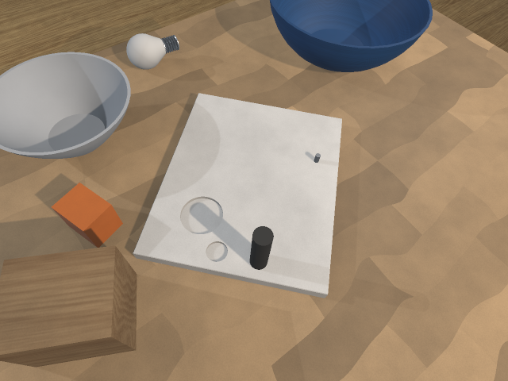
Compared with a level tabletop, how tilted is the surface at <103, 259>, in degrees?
about 0°
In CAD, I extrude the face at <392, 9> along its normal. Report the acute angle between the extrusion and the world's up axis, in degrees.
about 58°
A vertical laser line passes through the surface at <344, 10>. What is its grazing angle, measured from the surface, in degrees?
about 46°
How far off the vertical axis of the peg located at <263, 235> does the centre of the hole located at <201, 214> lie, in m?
about 0.062 meters
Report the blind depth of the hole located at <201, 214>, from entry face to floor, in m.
about 0.003 meters
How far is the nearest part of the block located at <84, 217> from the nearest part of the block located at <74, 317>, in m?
about 0.026 meters
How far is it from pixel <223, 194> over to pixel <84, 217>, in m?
about 0.110 meters
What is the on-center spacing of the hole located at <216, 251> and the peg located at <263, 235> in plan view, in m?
about 0.034 meters
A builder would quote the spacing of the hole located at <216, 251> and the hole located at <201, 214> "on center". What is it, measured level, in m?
about 0.035 meters
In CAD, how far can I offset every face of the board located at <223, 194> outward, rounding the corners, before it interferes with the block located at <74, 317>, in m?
about 0.012 meters
